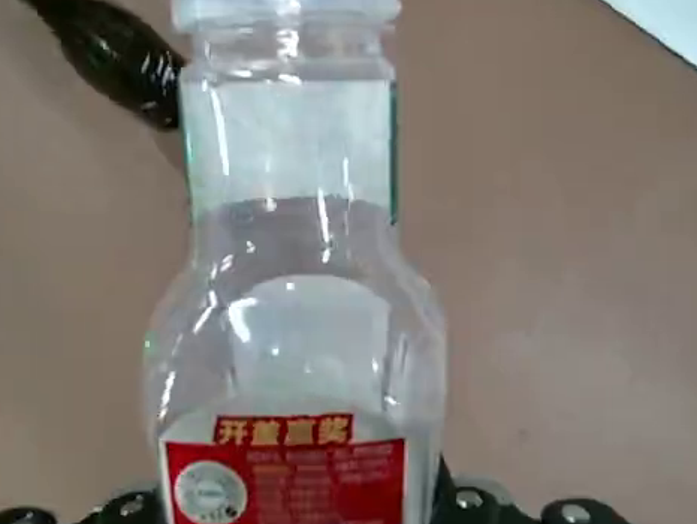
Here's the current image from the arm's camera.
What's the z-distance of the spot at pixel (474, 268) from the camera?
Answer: Around 23.1in
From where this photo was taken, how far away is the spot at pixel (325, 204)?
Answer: Around 4.1in
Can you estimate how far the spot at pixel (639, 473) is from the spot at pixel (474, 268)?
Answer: Around 9.4in
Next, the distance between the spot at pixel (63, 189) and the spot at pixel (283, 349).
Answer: Around 27.5in
